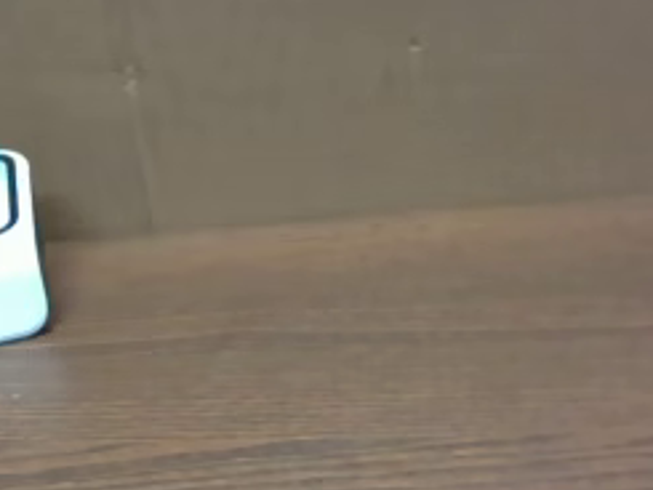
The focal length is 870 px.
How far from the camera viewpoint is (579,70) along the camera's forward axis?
59.8 cm

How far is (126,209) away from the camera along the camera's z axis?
64.5 centimetres

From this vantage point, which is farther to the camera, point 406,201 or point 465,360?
point 406,201

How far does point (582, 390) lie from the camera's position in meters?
0.43

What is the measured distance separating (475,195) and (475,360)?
19.7 cm

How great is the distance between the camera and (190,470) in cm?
39.4

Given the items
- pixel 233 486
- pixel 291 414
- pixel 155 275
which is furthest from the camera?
pixel 155 275

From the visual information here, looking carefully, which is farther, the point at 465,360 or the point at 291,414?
the point at 465,360

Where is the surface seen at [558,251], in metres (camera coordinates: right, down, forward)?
(0.137, 0.005, 0.567)

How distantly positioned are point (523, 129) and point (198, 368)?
0.926ft

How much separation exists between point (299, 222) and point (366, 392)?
0.734 ft

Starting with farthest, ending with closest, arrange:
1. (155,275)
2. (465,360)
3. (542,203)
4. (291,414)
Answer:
(542,203) → (155,275) → (465,360) → (291,414)

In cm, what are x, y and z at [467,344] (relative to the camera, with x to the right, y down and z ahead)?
(7.1, 5.3, 47.6)

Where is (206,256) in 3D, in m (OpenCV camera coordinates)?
(-0.085, 0.008, 0.603)

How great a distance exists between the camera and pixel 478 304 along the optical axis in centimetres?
51.3

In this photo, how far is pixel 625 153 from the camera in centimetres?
62.0

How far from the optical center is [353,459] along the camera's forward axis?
1.297 feet

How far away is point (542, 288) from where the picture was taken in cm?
52.4

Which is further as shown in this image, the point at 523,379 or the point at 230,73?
the point at 230,73

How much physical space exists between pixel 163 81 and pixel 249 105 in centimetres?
6.2

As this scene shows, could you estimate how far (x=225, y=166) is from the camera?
62.9 centimetres

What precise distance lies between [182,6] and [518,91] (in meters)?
0.23

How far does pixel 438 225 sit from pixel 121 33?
0.833ft
